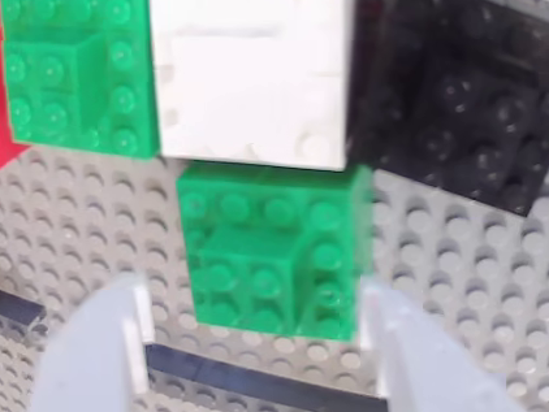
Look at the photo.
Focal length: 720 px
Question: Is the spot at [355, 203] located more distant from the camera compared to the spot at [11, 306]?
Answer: No.

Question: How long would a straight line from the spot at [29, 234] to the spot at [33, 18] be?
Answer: 75 mm.

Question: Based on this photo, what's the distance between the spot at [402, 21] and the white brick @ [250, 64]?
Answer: 24 mm.

